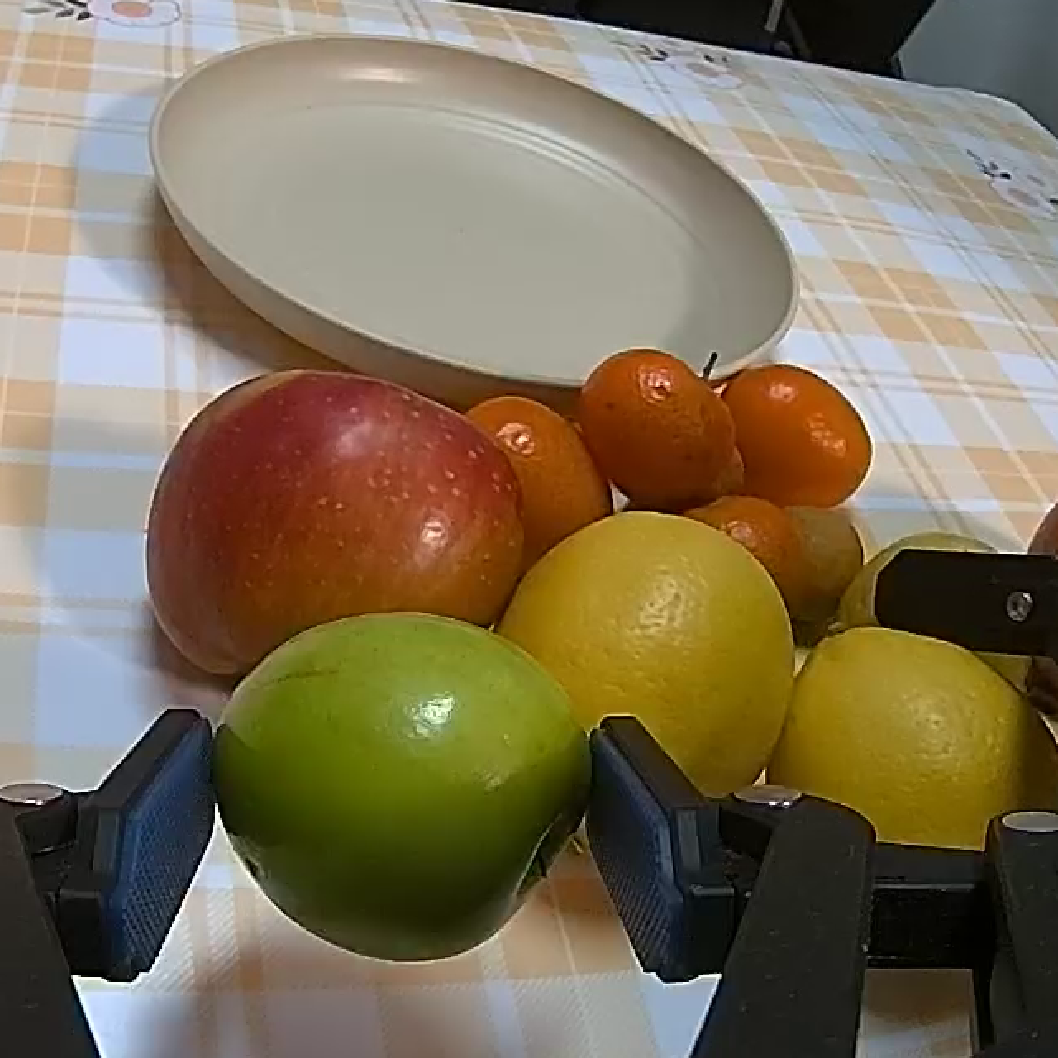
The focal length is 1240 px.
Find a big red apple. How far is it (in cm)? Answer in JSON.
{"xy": [313, 496], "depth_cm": 20.4}
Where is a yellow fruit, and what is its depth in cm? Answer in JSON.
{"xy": [652, 615], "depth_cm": 20.4}
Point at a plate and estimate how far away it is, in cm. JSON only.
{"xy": [450, 220], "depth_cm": 37.8}
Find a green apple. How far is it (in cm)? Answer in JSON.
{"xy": [404, 772], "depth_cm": 12.9}
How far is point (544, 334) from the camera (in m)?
0.345
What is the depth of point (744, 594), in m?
0.212
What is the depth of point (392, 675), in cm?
13.6
